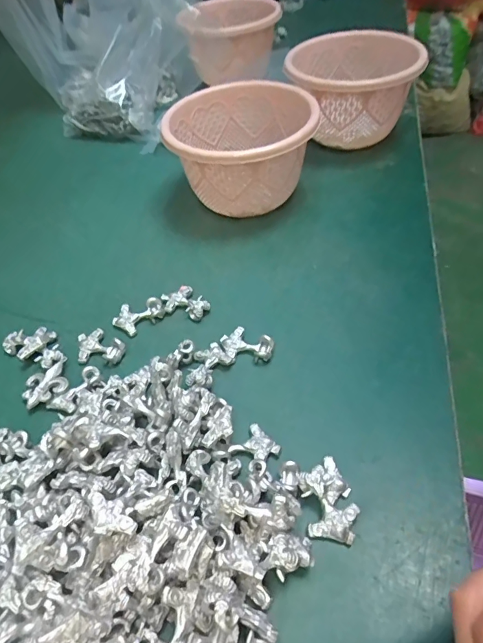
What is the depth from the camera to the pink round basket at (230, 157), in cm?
45.1
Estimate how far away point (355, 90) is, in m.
0.495
